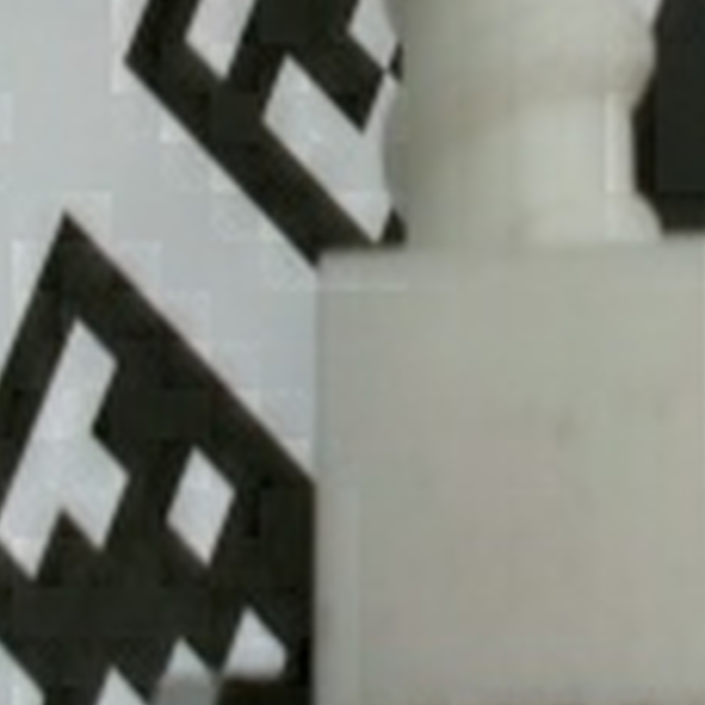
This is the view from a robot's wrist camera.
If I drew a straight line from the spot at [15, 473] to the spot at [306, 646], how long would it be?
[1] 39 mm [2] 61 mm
1
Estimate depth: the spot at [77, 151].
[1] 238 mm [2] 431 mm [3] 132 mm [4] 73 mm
3
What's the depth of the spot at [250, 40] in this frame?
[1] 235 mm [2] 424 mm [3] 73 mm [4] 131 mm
4
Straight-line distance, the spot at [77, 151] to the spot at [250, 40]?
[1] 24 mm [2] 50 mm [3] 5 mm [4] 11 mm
1
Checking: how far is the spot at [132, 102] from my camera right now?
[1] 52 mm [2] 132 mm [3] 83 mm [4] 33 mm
2
